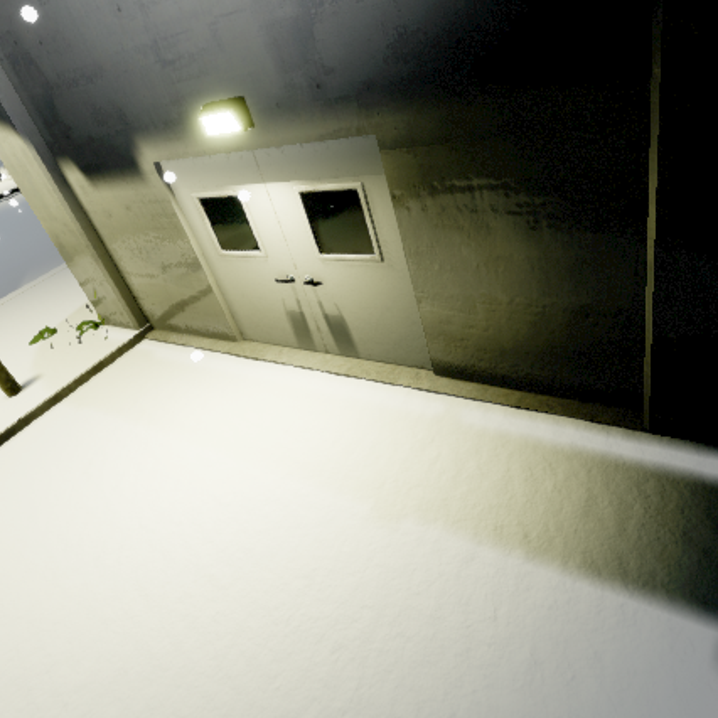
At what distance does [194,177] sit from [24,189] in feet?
10.9

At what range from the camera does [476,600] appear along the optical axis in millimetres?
3645

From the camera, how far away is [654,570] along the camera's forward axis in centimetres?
347

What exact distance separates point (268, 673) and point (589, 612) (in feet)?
6.92

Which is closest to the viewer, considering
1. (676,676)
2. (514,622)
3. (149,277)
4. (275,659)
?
(676,676)

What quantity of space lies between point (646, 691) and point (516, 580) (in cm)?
92

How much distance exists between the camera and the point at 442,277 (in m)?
4.78

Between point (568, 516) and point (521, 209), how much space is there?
229cm

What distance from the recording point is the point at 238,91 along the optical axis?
4.73 meters

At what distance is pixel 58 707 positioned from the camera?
3.87 m

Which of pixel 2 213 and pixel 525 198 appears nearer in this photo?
pixel 525 198

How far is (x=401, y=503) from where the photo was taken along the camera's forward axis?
447 cm

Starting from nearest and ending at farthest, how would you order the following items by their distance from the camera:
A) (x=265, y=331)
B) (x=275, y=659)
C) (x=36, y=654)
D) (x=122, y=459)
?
(x=275, y=659)
(x=36, y=654)
(x=122, y=459)
(x=265, y=331)

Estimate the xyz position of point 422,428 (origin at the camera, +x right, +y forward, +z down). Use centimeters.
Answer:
(60, 510, 65)

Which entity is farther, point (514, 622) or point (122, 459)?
point (122, 459)

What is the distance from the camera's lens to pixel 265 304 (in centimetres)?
662

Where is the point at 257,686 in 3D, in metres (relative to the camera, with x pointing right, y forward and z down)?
(-0.66, 3.60, 2.14)

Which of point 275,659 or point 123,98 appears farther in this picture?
point 123,98

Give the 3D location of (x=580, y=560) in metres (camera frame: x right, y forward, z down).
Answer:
(1.50, 3.67, 1.36)

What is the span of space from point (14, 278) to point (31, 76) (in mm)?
8842

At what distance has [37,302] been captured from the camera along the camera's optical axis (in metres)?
10.7

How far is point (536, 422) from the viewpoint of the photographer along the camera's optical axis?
4769mm

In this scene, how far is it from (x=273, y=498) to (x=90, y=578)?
5.53ft
